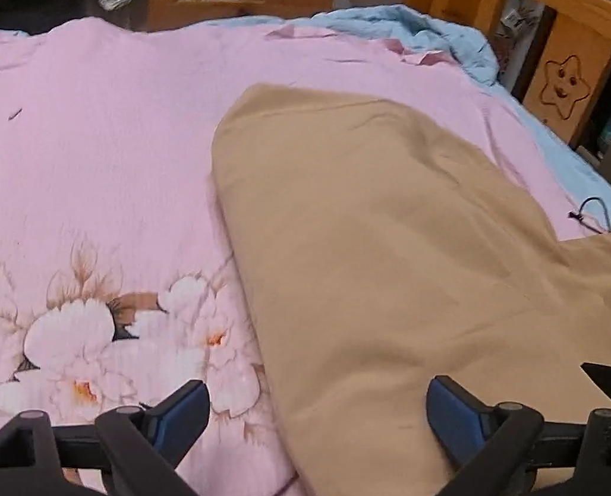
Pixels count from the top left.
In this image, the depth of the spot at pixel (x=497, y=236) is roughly 20.0 centimetres.
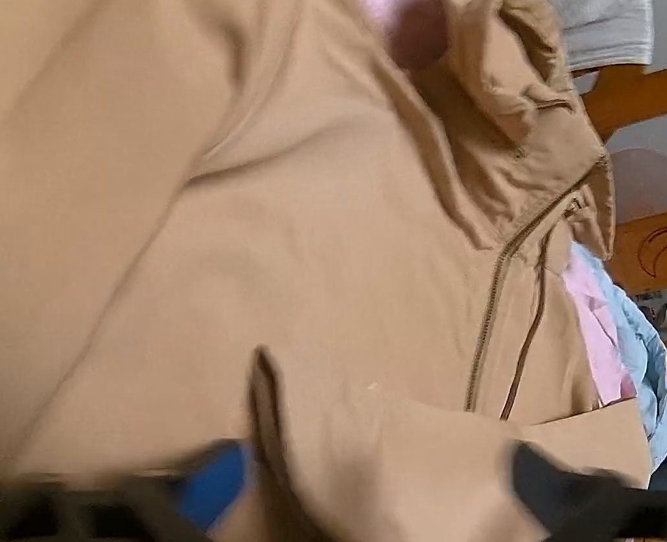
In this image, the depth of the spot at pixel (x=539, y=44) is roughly 26.4 centimetres.
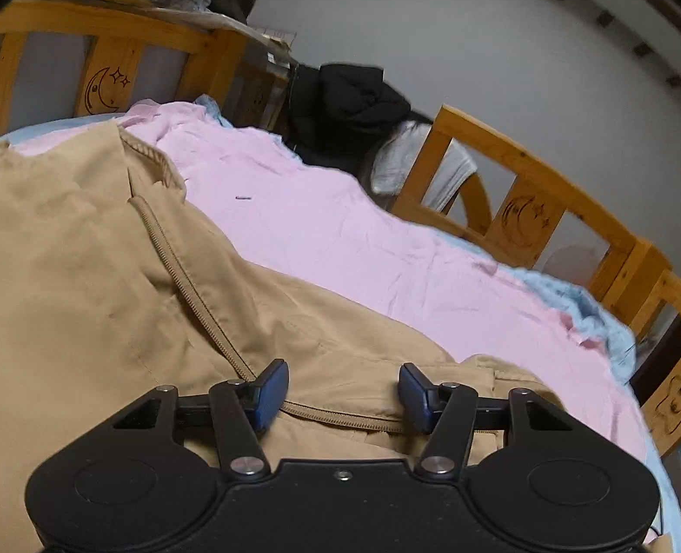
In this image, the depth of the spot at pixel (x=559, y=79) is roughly 150.1 centimetres.
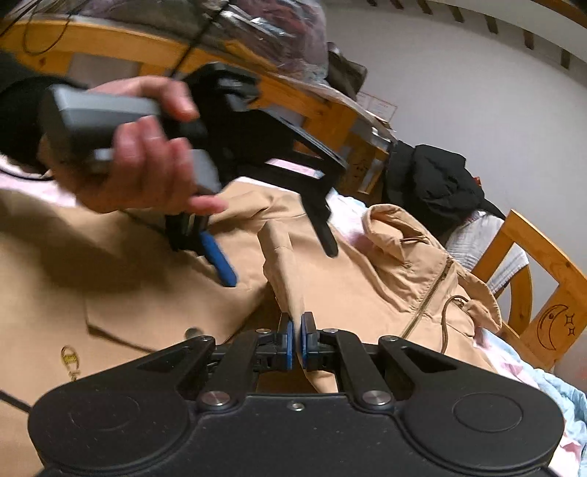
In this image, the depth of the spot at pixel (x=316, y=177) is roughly 20.9 centimetres.
